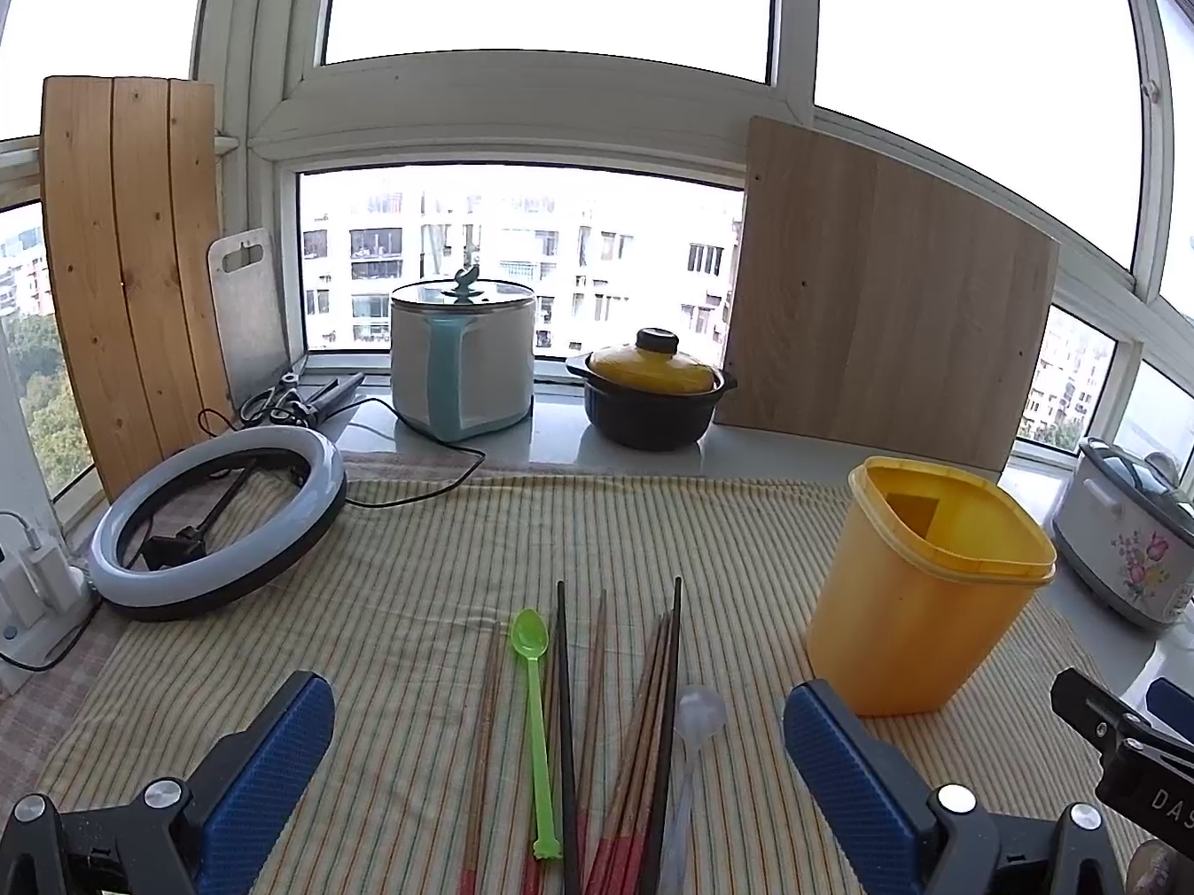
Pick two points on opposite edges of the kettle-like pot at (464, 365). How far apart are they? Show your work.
True size: about 16.1 cm
Opposite edges: (390, 362), (534, 362)
Size in pixels = 534 - 390 = 144 px
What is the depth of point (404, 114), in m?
0.515
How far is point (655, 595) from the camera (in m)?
0.402
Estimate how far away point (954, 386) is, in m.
0.633
